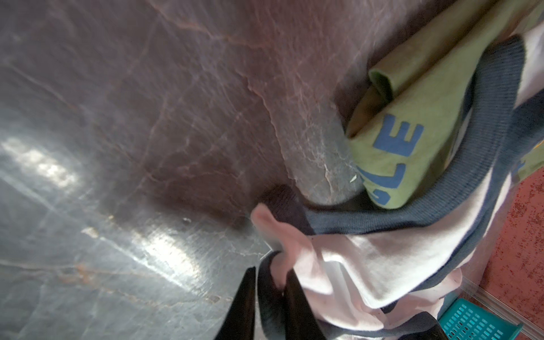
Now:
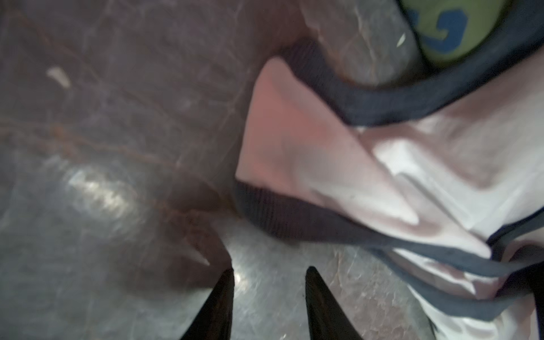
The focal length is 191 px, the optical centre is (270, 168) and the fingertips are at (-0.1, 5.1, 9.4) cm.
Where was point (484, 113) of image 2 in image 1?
[388, 252]
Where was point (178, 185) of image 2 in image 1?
[170, 288]
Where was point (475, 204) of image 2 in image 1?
[372, 304]
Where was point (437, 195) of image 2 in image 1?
[355, 284]
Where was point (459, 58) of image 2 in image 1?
[384, 209]
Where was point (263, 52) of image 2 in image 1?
[253, 198]
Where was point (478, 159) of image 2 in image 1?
[379, 279]
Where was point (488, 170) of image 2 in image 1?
[382, 289]
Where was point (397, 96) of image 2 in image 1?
[343, 217]
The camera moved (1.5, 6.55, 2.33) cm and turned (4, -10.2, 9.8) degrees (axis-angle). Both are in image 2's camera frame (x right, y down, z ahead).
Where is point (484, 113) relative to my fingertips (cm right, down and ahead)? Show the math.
In image 1: (388, 252)
Lens distortion: small
Without the rotation = (388, 252) rotated by (-4, 10.2, -9.8) degrees = (464, 254)
Disparity in y = 254 - 113 = 141 px
Pixels from centre = 254 - 168 = 86 px
Depth = (focal length * move down - pixels from centre * move ahead) / disparity = (191 * 6.55 - 86 * 2.33) / 141 = (1251.05 - 200.38) / 141 = 1050.67 / 141 = 7.5 cm
Right of the camera ≈ 8.5 cm
Down from the camera ≈ -2.0 cm
From the fingertips = (right, down, depth) - fingertips = (8.5, -2.0, 7.5) - (-0.1, 5.1, 9.4) = (8.6, -7.1, -1.9) cm
Between the fingers? no
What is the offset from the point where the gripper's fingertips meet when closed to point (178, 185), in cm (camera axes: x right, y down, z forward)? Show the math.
In image 1: (170, 288)
Lens distortion: small
Without the rotation = (170, 288) rotated by (-4, 10.2, -9.8) degrees = (228, 311)
Disparity in y = 311 - 185 = 126 px
Pixels from centre = 311 - 168 = 143 px
Depth = (focal length * move down - pixels from centre * move ahead) / disparity = (191 * 6.55 - 143 * 2.33) / 126 = (1251.05 - 333.19) / 126 = 917.86 / 126 = 7.3 cm
Right of the camera = (x - centre x) * depth / focal length = (178 - 270) * 7.3 / 191 = -3.5 cm
Down from the camera = (y - centre y) * depth / focal length = (185 - 168) * 7.3 / 191 = 0.6 cm
From the fingertips = (right, down, depth) - fingertips = (-3.5, 0.6, 7.3) - (-0.1, 5.1, 9.4) = (-3.4, -4.5, -2.1) cm
Between the fingers? no
